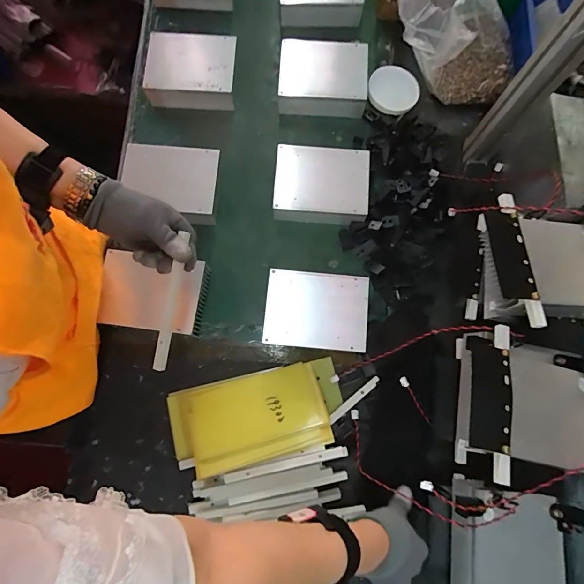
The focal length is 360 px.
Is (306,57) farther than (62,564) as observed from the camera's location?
Yes

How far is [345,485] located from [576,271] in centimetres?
44.6

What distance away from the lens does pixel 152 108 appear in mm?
718

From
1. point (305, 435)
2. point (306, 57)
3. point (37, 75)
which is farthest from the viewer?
point (37, 75)

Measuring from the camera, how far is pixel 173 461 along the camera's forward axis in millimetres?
563

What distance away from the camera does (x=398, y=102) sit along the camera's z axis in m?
0.700

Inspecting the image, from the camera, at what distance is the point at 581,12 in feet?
1.331

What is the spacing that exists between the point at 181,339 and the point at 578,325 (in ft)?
1.971

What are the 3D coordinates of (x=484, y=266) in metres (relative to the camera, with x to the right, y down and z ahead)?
(0.299, -0.040, 0.563)

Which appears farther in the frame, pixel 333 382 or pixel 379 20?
pixel 379 20

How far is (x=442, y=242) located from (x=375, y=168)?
0.616 feet

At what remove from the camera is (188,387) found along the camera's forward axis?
592mm

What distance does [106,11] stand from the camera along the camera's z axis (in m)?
1.045

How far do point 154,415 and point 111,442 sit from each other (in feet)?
0.262

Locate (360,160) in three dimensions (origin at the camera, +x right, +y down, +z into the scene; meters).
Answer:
(0.120, -0.231, 0.639)

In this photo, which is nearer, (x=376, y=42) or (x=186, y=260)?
(x=186, y=260)

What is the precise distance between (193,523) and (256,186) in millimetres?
543

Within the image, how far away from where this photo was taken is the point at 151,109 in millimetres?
719

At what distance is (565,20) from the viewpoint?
0.440m

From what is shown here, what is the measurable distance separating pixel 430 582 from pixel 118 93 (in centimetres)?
149.7

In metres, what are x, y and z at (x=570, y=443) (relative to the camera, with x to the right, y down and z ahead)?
(0.327, 0.178, 0.425)

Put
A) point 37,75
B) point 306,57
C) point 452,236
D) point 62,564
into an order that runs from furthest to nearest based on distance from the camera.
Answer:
point 37,75, point 306,57, point 452,236, point 62,564

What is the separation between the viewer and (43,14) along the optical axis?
125.6cm
